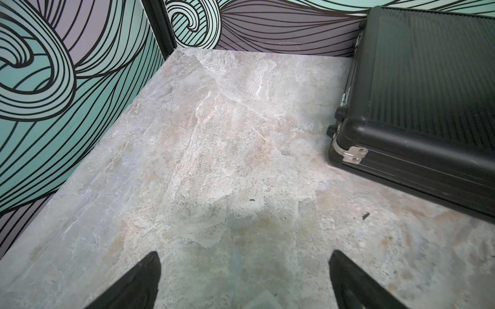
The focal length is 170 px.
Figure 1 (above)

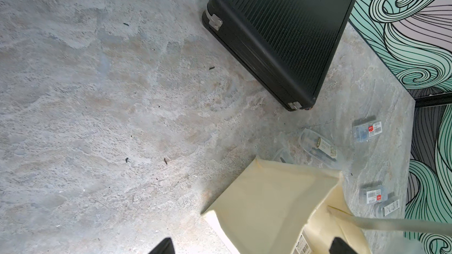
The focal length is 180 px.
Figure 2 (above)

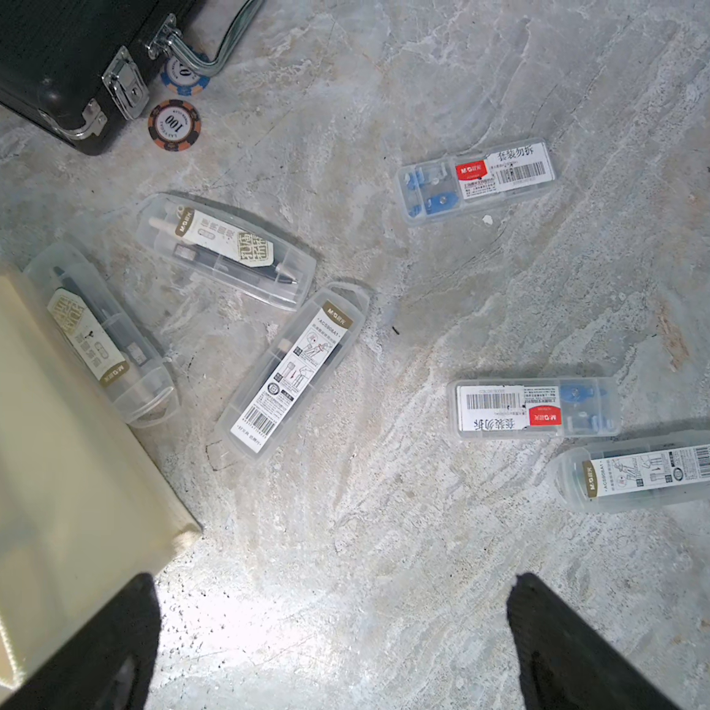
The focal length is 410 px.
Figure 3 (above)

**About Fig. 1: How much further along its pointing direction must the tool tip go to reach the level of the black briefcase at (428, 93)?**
I'd say 117 mm.

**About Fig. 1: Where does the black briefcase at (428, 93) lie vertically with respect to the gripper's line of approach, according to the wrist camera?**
It's 64 mm up.

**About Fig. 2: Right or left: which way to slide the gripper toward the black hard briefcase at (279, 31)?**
Right, that's it.

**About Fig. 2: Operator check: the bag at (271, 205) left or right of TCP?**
Pretty sure it's right.

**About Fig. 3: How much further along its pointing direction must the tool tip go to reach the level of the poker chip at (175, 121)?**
Close to 312 mm.

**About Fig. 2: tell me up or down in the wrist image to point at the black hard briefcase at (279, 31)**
Shift up.

